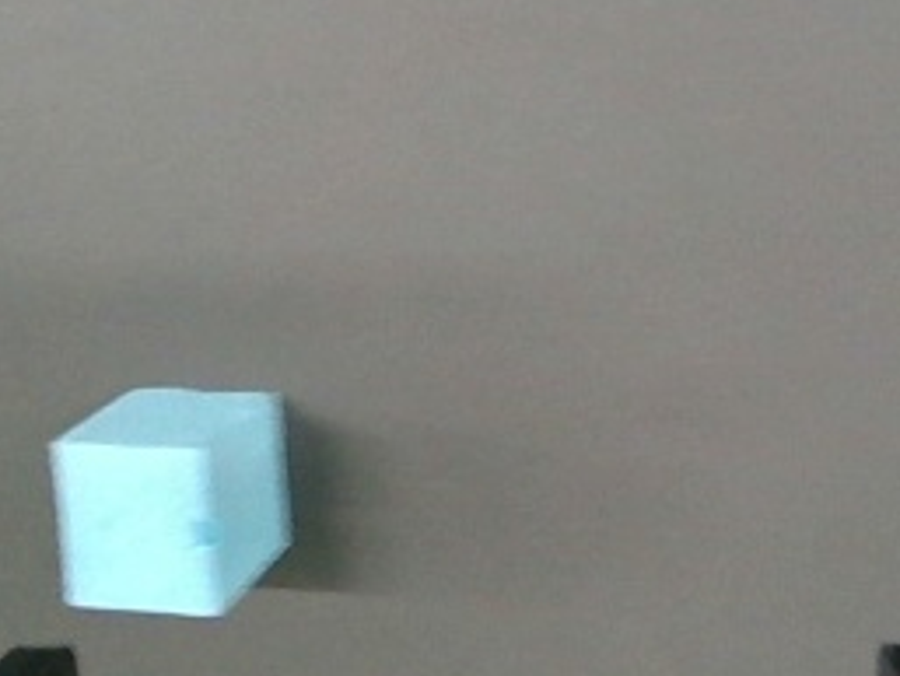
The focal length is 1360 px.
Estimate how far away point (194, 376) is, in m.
0.505
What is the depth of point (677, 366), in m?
0.470
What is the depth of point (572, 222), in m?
0.466
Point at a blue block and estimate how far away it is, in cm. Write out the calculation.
Location: (169, 474)
Endpoints: (57, 502), (285, 502)
Span in pixels = 285 - 57 = 228 px
Physical span: about 8.0 cm
Distance = focal length * physical span / span in pixels = 1360 * 8.0 / 228 = 47.7 cm
